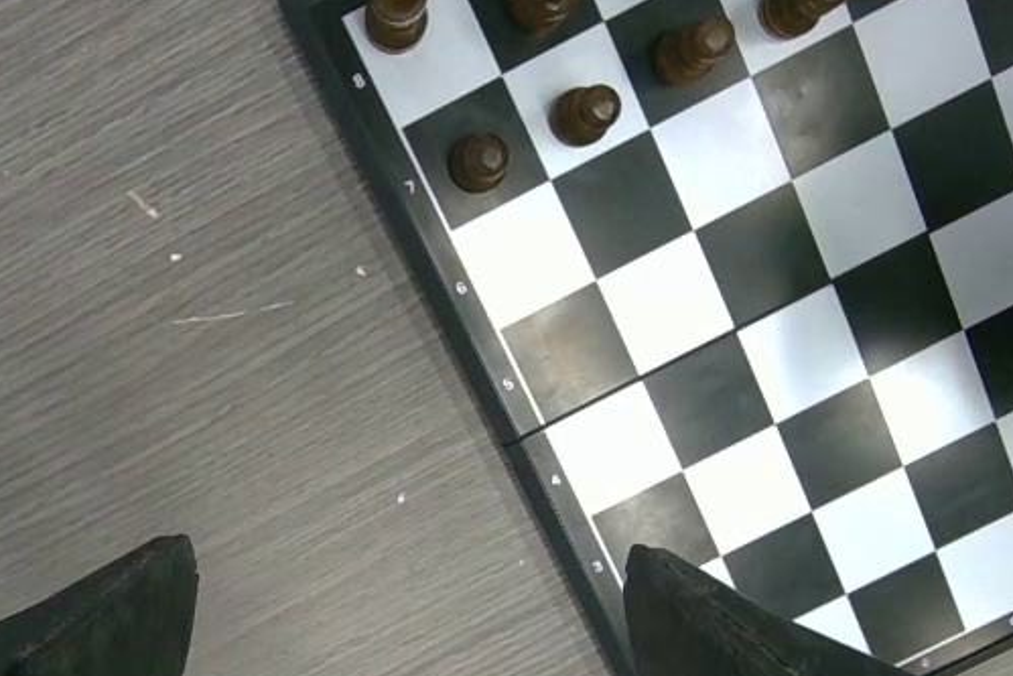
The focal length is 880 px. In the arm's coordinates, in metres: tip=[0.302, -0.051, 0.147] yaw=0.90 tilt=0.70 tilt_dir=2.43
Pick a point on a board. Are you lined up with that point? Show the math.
Board: at (861, 319)
Spot straight below the gripper: (396, 433)
Offset right in the picture ≈ 0.139 m
Offset up in the picture ≈ 0.037 m
Picture right, in the arm's axes = (cos(yaw), sin(yaw)) = (cos(0.90), sin(0.90)) = (0.622, 0.783)
Picture up, in the arm's axes = (-sin(yaw), cos(yaw)) = (-0.783, 0.622)
Move = offset right × picture right + offset up × picture up = 0.139 × (0.622, 0.783) + 0.037 × (-0.783, 0.622) = (0.057, 0.132) m
Goal = tip + move = (0.302, -0.051) + (0.057, 0.132) = (0.359, 0.081) m
Length of the move = √(0.057² + 0.132²) = 0.144 m
Lined up (within 0.02 m)? 0.144 ≥ 0.02, so no
